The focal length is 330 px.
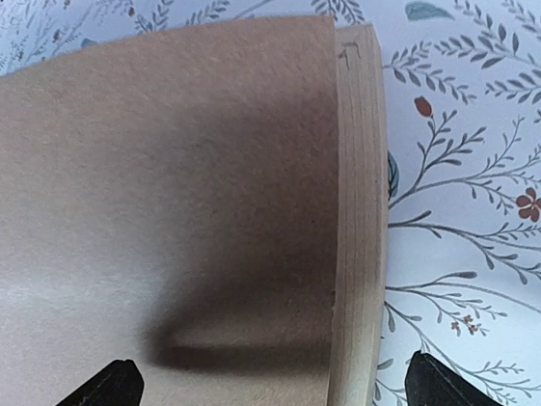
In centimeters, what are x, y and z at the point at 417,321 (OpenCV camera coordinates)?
(6.6, 5.3, 13.1)

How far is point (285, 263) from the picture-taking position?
0.315 feet

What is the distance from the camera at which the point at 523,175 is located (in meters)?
0.110

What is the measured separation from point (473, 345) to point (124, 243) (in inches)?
5.84

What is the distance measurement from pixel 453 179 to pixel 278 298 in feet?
0.292

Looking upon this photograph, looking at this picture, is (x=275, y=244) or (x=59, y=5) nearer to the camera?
(x=275, y=244)

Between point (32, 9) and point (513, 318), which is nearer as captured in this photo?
point (513, 318)

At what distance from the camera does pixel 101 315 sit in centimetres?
9.7

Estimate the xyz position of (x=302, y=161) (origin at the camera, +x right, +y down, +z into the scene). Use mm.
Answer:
(9, -12, 97)

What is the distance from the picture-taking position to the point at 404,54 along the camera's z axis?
13.1 cm

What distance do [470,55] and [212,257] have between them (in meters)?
0.135

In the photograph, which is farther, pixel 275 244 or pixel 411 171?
pixel 411 171

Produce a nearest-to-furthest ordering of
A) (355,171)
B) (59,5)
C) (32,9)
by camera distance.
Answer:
(355,171) < (59,5) < (32,9)

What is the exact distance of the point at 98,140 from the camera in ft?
0.325

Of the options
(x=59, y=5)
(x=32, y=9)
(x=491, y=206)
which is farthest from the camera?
(x=32, y=9)

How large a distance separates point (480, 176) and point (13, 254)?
0.189m

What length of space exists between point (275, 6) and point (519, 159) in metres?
0.142

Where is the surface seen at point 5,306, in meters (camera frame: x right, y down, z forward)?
(-0.106, 0.040, 0.097)

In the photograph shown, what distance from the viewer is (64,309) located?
0.319 feet

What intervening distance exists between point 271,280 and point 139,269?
0.042 meters

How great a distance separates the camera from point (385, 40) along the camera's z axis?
13.4cm

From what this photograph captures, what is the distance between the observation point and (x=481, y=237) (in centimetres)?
11.9

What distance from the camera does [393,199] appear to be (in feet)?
0.445
